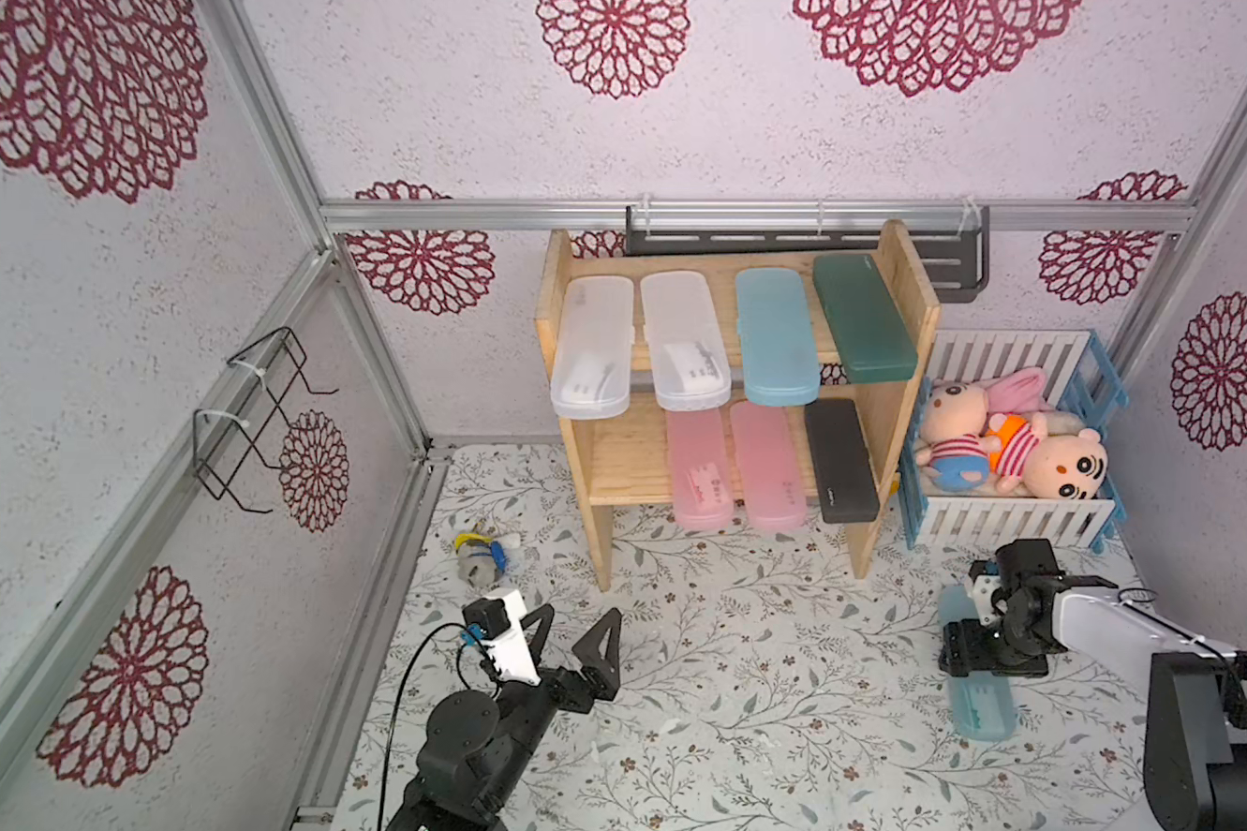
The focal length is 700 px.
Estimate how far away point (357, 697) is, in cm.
95.7
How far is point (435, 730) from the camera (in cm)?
55.5
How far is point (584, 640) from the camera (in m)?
0.664
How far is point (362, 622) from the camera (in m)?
1.060
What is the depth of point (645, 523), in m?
1.129
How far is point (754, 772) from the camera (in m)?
0.872
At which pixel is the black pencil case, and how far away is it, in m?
(844, 471), 0.896 m
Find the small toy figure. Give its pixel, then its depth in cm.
(481, 561), 101.8 cm
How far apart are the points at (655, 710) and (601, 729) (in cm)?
7.3
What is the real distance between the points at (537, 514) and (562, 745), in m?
0.393
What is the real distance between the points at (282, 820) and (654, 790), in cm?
47.6
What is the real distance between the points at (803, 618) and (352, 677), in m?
0.641
